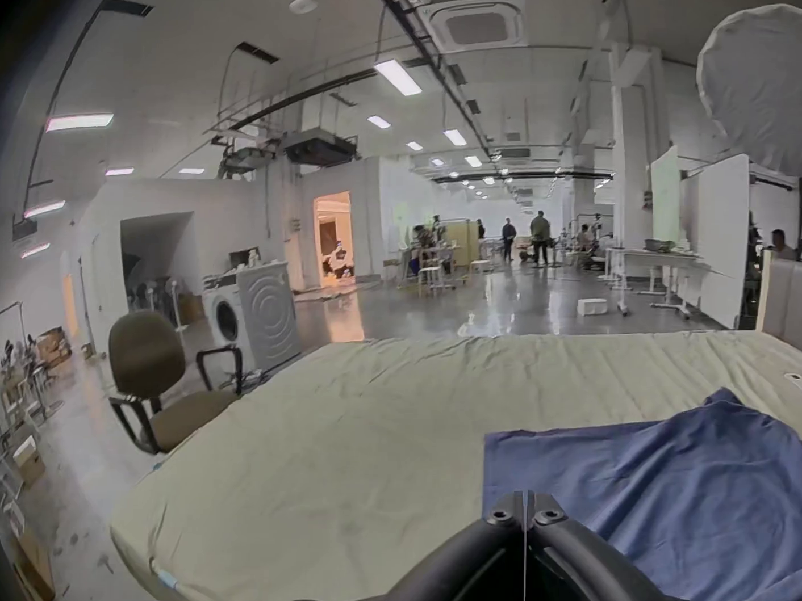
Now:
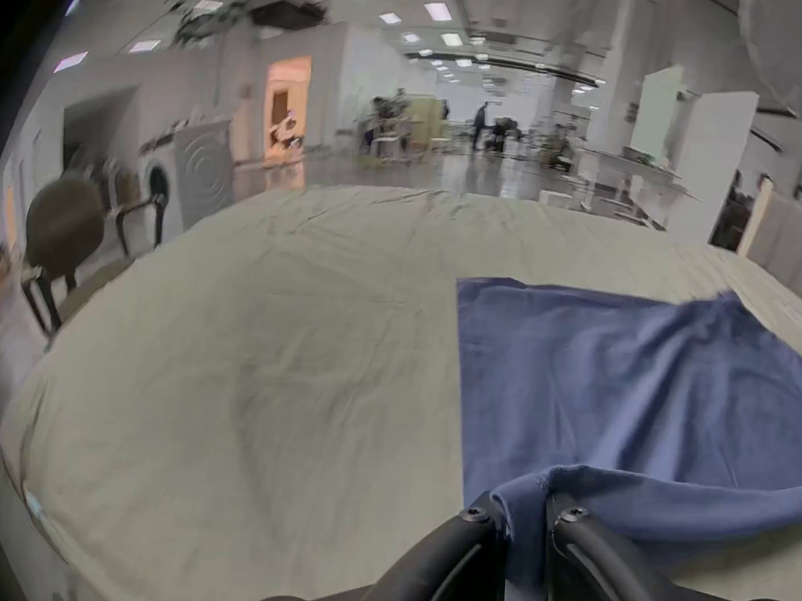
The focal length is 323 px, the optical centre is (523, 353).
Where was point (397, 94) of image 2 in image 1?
[434, 221]
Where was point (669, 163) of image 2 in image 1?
[689, 244]
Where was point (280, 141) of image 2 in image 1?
[333, 270]
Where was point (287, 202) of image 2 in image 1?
[350, 359]
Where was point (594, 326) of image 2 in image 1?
[584, 459]
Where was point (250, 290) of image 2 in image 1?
[337, 448]
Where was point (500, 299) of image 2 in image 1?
[514, 448]
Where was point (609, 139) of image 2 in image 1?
[631, 234]
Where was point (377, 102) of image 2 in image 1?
[417, 230]
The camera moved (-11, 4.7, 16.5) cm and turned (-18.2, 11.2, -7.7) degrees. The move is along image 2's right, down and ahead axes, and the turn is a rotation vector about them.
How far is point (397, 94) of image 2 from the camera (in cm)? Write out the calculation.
Match in image 1: (434, 221)
Lens distortion: too large to triangulate
Estimated depth ≈ 521.1 cm
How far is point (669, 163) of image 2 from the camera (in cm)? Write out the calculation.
Match in image 1: (689, 244)
Lens distortion: too large to triangulate
Estimated depth ≈ 326.9 cm
